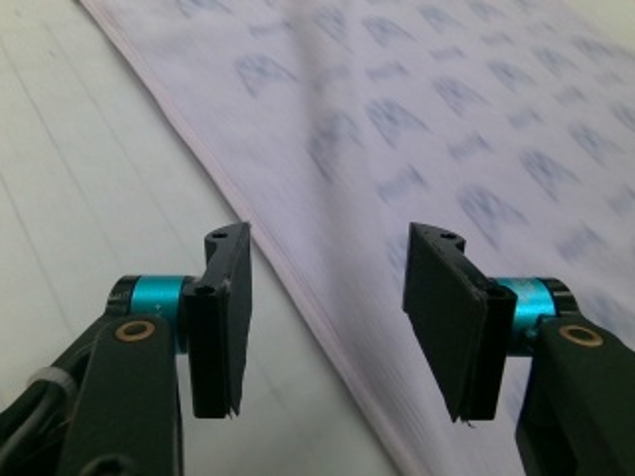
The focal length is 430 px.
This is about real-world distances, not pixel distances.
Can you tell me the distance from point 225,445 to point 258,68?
0.166 meters

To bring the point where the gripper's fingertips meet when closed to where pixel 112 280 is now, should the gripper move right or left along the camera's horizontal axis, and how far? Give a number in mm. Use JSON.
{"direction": "left", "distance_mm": 63}

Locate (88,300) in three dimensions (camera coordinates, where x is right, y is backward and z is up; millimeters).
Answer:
(-66, -119, -18)

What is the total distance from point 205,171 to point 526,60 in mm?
242

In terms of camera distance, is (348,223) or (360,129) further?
(360,129)

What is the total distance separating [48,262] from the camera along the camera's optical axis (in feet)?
0.399

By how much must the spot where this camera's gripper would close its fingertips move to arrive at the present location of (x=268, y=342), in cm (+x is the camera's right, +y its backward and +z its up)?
(-1.6, -1.5, -2.4)

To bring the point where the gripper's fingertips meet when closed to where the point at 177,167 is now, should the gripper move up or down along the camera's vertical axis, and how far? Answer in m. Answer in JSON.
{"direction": "up", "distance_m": 0.034}

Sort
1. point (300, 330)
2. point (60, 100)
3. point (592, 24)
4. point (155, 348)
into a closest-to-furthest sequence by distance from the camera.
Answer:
point (155, 348), point (300, 330), point (60, 100), point (592, 24)

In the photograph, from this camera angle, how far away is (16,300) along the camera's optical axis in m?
0.113

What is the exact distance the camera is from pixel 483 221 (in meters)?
0.188

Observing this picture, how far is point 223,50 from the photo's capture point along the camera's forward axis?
205mm

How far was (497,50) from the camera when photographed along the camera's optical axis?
0.949 ft

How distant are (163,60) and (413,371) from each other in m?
0.166

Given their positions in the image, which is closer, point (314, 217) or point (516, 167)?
point (314, 217)

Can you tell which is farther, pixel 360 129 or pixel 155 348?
pixel 360 129

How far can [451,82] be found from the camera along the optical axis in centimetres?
24.8

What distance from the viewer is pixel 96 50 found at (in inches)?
7.10

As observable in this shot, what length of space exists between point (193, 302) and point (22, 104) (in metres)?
0.134

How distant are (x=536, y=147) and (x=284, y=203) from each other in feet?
0.492

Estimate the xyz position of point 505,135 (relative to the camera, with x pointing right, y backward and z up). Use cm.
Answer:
(9.8, -23.2, 5.3)

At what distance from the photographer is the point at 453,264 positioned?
0.085 metres

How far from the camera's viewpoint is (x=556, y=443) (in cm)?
6.8

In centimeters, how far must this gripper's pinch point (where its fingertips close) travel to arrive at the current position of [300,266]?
3.5

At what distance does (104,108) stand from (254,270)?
9.0cm

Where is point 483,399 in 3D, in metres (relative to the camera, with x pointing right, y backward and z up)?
(0.029, -0.077, -0.028)

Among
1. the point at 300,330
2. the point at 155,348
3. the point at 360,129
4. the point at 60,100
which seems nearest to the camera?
the point at 155,348
